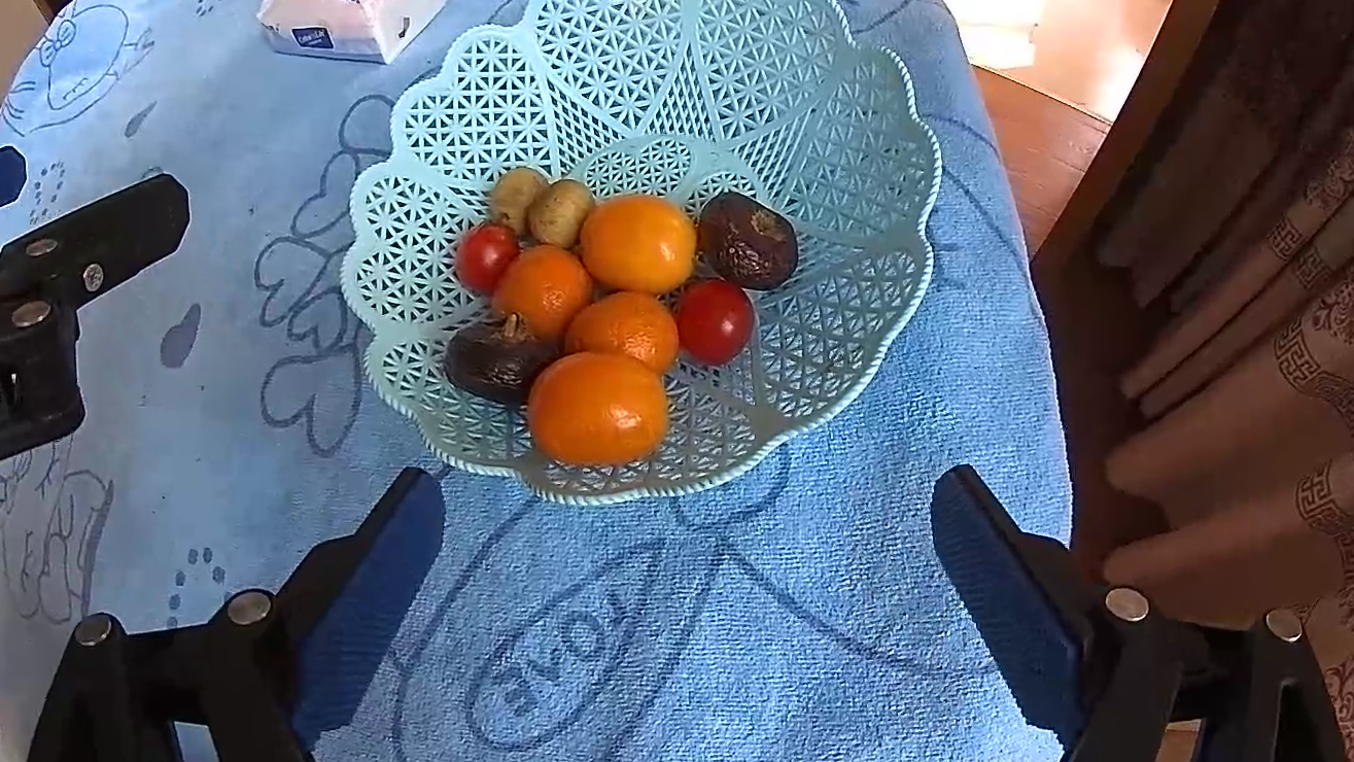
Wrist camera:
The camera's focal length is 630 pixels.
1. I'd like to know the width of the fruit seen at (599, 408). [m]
My estimate is 0.040 metres.
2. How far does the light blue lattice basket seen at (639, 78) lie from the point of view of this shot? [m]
It's 0.272 metres away.
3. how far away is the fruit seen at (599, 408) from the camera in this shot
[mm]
It's roughly 172 millimetres from the lens.
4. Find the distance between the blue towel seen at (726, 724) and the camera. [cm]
The blue towel seen at (726, 724) sits about 16.5 centimetres away.
